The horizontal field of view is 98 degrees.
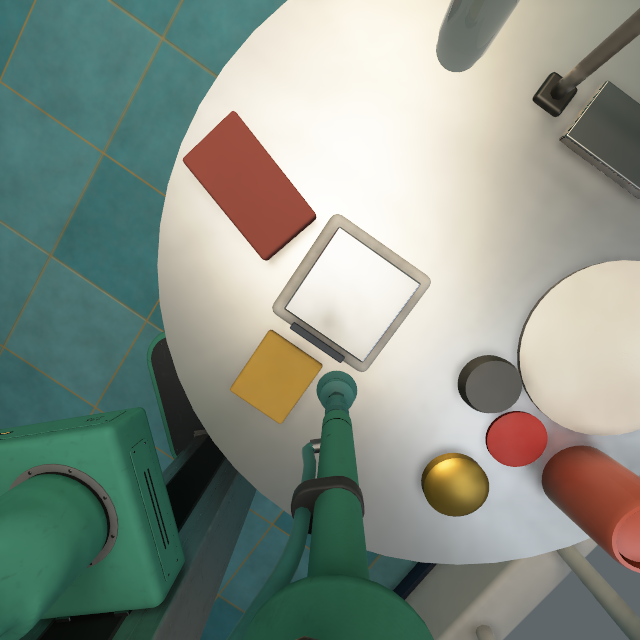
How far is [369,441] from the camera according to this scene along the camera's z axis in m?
0.446

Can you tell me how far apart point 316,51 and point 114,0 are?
136.1 cm

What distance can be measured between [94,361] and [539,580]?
197.1 centimetres

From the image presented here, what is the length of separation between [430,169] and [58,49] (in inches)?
64.54

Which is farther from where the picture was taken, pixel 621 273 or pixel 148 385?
pixel 148 385

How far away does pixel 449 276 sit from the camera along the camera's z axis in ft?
1.334

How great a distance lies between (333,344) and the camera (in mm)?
398

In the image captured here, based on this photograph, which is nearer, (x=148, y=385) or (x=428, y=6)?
(x=428, y=6)

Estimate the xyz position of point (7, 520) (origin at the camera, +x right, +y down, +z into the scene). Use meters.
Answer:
(-0.363, 0.233, 0.322)

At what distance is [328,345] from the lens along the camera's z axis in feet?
1.297

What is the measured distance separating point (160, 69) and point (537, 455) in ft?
5.492

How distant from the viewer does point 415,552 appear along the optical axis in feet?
1.532

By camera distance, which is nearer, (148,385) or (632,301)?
(632,301)

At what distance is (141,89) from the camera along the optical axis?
1.106 meters

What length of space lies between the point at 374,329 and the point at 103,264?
1340 mm

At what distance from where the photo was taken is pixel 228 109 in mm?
393

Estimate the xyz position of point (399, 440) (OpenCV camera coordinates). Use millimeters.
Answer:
(127, 192, 443)

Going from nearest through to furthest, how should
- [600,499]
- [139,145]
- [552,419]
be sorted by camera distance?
[600,499] → [552,419] → [139,145]

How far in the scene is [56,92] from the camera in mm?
1125

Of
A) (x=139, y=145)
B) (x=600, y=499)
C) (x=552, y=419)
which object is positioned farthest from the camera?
(x=139, y=145)

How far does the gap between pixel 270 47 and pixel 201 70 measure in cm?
100.9

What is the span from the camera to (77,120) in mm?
1134

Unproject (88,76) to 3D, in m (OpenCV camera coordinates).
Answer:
(-0.927, -0.975, 1.110)
